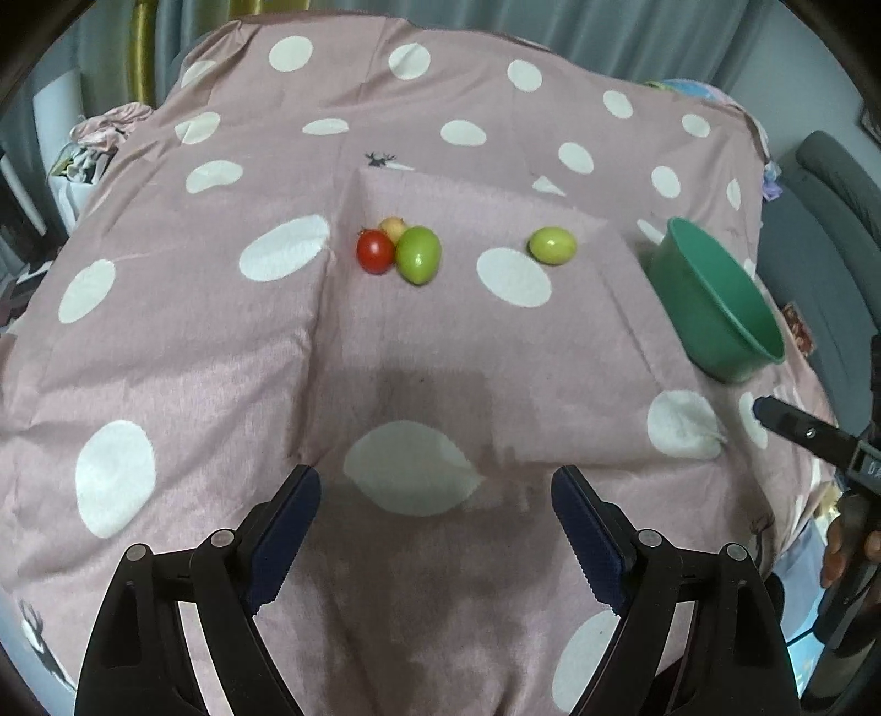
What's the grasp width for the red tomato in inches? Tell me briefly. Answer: Approximately 1.1 inches.
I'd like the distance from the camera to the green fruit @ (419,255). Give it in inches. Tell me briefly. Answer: About 8.7 inches from the camera.
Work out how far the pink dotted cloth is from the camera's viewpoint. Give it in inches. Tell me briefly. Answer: Looks like 6.5 inches.
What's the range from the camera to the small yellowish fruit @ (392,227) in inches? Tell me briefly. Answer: Close to 9.4 inches.
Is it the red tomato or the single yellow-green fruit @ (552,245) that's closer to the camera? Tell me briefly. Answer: The red tomato is the nearer one.
